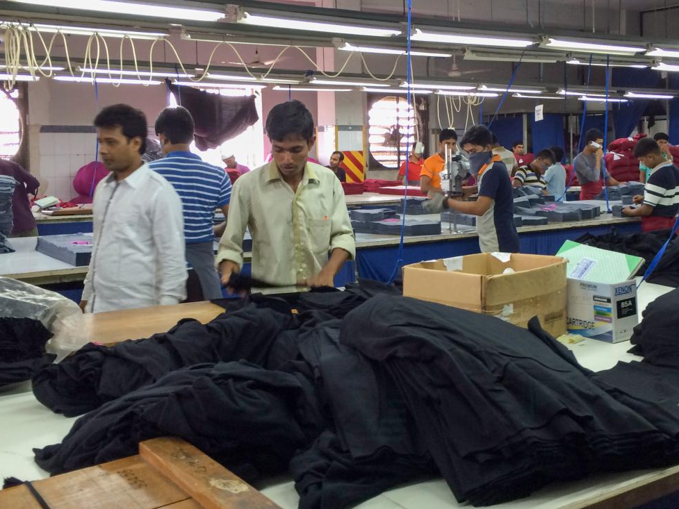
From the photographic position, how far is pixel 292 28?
4421 mm

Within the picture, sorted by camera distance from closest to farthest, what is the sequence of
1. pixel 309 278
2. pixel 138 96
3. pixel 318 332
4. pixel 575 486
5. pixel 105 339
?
pixel 575 486 → pixel 318 332 → pixel 105 339 → pixel 309 278 → pixel 138 96

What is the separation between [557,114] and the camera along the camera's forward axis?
1567cm

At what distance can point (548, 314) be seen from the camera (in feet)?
7.37

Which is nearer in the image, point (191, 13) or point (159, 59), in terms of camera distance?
point (191, 13)

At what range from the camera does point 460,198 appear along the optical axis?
5.37 meters

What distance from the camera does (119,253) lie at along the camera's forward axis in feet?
8.62

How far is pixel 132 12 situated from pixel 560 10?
12332mm

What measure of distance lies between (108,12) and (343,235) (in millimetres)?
2427

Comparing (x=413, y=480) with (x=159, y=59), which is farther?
(x=159, y=59)

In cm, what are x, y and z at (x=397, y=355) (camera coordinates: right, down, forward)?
(11, 19, 135)

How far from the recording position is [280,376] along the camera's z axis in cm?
140

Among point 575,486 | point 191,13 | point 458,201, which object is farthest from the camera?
point 458,201

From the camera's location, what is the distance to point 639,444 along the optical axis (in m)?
1.32

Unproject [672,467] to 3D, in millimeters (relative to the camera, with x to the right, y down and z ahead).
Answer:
(639, 409, 1387)

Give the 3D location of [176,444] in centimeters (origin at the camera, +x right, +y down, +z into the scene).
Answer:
(-30, 34, 132)

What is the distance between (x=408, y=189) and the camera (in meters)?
10.4

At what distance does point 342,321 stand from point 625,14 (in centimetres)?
1557

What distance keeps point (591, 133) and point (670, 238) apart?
6.44 m

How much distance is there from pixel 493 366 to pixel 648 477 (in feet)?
1.19

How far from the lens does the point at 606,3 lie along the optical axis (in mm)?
14681

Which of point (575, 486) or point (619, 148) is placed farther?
point (619, 148)

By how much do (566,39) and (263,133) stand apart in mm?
8843
